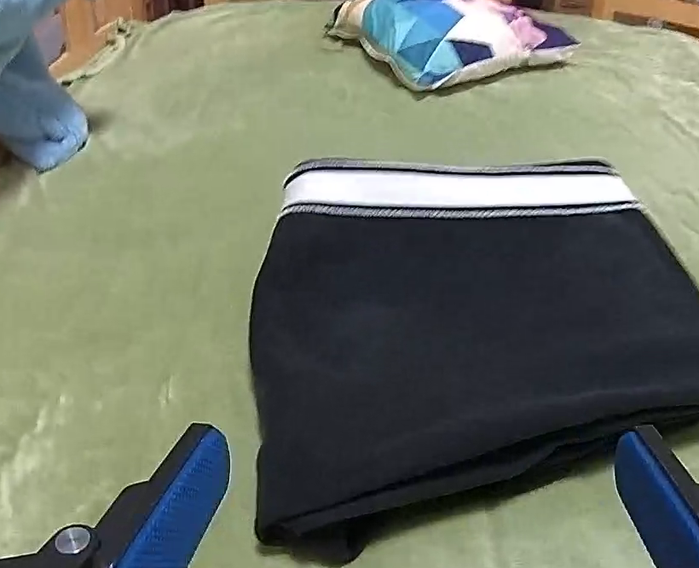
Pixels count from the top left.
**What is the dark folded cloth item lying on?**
It is lying on a green blanket.

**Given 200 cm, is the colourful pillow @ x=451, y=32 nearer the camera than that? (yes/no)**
yes

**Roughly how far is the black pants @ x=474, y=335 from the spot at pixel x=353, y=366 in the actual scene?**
7.9 cm

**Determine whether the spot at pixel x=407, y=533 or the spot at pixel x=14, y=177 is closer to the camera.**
the spot at pixel x=407, y=533

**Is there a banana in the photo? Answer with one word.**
No

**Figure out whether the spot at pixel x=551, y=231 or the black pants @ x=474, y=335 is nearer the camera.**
the black pants @ x=474, y=335

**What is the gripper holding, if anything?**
The gripper is not holding anything.

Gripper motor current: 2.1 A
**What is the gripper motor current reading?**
The gripper motor current is 2.1 A.

